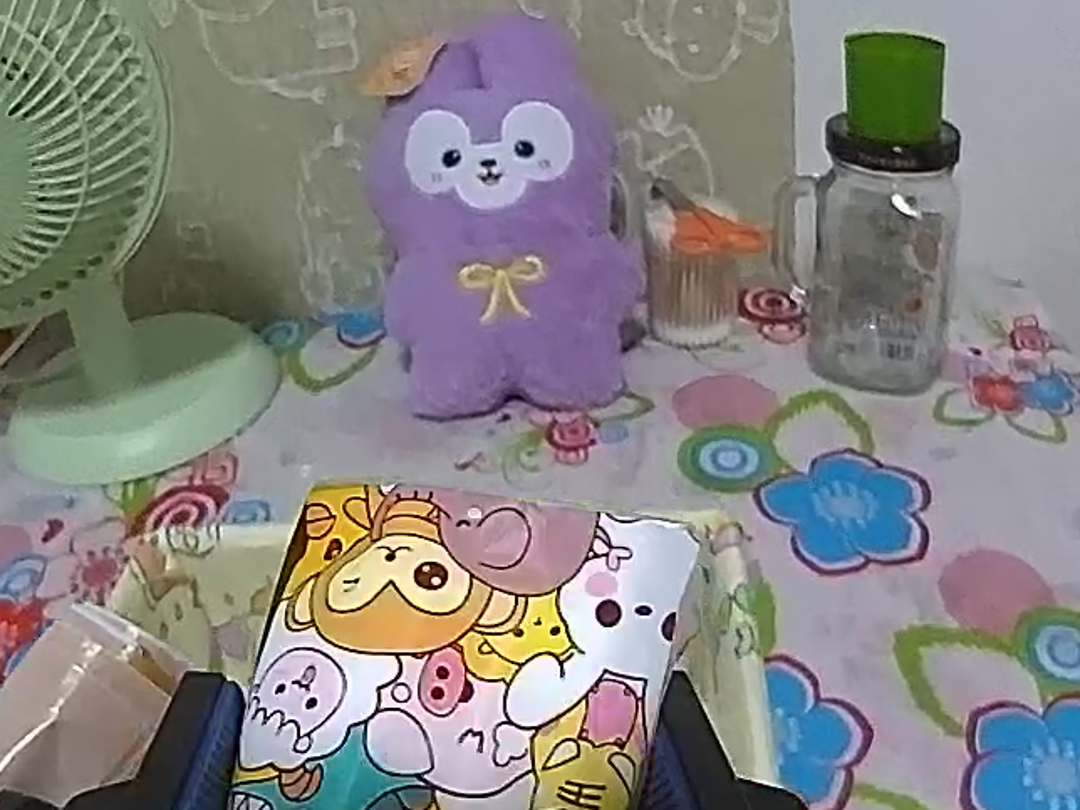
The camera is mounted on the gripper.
To give the purple plush bunny more sideways clearance from the green lid, which way should the purple plush bunny be slid in the image, left or right?
A: left B: right
A: left
If the colourful cartoon tissue pack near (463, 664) were stacked directly on top of the green lid, which way would the colourful cartoon tissue pack have to shift sideways in the image: right or left?
A: left B: right
B: right
If the green lid and the colourful cartoon tissue pack swapped places, would the green lid end up farther from the camera than it is now?
A: no B: yes
A: no
Would the green lid lead if the green lid and the colourful cartoon tissue pack got reeled in toward the camera together?
A: yes B: no
B: no
A scan reads the image's pixels row by row starting from the bottom. Which does it reach first, the colourful cartoon tissue pack or the purple plush bunny?
A: the purple plush bunny B: the colourful cartoon tissue pack
B: the colourful cartoon tissue pack
Could a hand that only just wraps around the colourful cartoon tissue pack manage to wrap around the purple plush bunny?
A: yes B: no
B: no
